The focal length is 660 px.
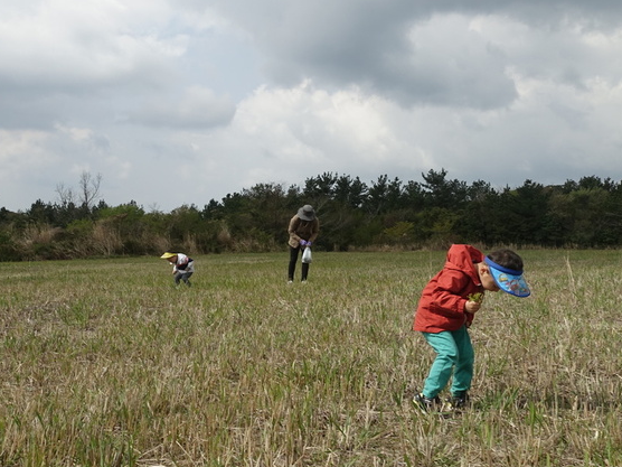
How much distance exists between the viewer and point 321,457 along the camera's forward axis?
13.5ft

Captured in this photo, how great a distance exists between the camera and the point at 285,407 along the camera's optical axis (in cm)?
481

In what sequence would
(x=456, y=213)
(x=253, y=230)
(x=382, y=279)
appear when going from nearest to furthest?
(x=382, y=279), (x=253, y=230), (x=456, y=213)

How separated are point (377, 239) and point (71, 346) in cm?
4492

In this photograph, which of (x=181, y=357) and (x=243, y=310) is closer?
(x=181, y=357)

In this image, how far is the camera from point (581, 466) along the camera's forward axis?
3965 millimetres

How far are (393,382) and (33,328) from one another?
5.59m

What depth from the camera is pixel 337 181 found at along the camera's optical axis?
74830 millimetres

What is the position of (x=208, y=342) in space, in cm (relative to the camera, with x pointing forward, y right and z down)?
(771, -121, 127)

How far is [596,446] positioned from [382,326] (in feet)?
14.9

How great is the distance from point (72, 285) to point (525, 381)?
41.3 feet

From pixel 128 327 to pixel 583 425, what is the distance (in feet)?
20.1

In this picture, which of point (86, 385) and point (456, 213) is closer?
point (86, 385)

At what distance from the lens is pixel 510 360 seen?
268 inches

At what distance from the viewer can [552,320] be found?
8.93 meters

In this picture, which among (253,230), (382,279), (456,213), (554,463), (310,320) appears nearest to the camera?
(554,463)

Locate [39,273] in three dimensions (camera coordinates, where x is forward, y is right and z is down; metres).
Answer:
(21.65, -9.12, 1.36)

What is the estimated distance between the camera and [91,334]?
8.63 meters

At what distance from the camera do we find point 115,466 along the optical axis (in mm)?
3790

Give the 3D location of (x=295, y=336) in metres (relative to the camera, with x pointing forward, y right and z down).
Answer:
(7.95, -0.19, 1.23)

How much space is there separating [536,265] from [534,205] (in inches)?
1296

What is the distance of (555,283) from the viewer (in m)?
14.3

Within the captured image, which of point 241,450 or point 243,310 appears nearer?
point 241,450
